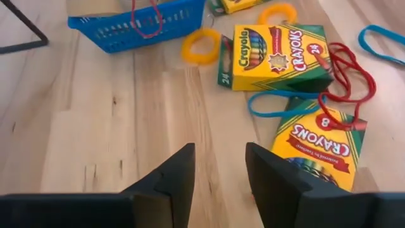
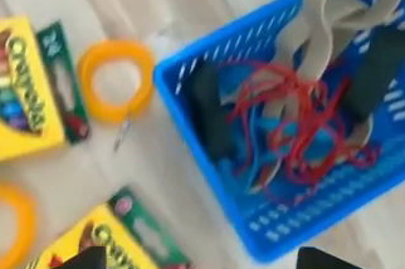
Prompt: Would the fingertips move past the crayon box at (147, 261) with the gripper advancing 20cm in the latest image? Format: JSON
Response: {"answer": true}

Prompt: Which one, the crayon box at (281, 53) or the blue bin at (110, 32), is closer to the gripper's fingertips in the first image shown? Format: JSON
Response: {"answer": "crayon box"}

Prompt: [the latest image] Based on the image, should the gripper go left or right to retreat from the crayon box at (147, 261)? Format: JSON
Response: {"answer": "right"}

